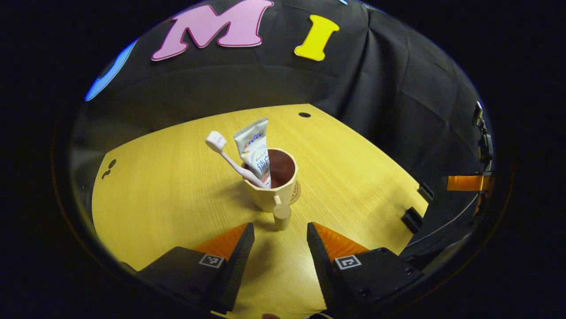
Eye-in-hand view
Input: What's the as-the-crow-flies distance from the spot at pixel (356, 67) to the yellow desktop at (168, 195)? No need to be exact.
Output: Straight line: 99 centimeters.
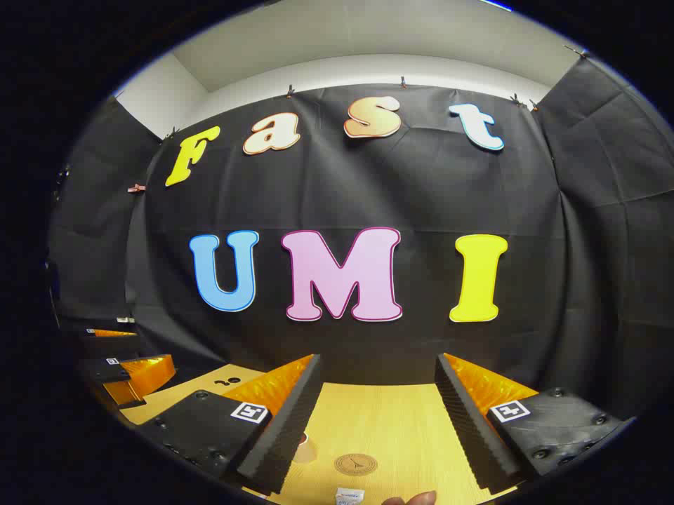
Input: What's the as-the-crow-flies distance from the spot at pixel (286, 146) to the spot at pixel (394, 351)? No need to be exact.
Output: Straight line: 82 centimeters.
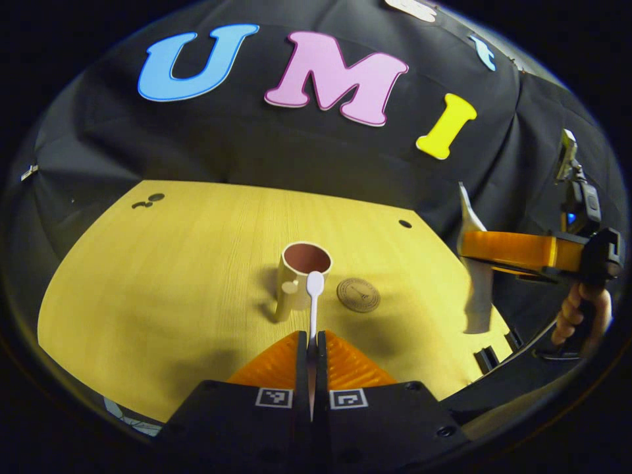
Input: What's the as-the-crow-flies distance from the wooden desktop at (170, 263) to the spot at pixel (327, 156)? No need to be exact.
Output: Straight line: 53 centimeters.
